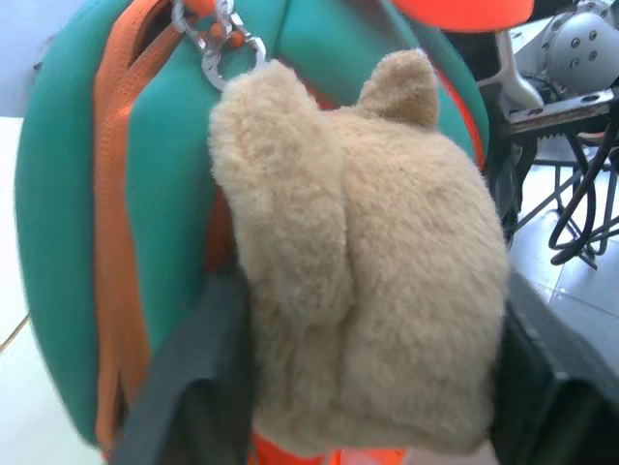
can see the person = no
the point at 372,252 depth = 6.6 cm
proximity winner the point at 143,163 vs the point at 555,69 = the point at 143,163
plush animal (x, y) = 368,272
